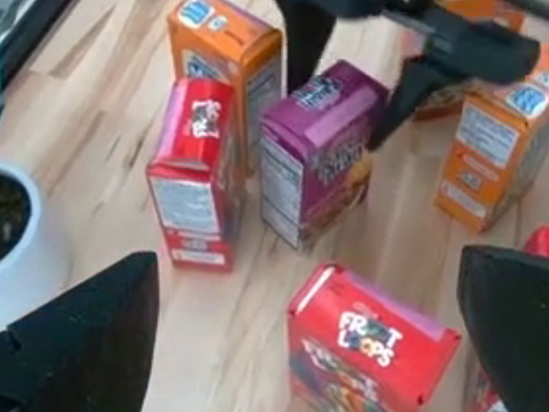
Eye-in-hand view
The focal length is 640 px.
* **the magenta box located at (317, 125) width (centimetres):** 6.2
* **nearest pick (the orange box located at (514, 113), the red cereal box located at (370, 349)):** red cereal box
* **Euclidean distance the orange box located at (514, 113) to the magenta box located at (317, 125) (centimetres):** 11.6
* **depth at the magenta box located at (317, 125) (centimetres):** 37.8
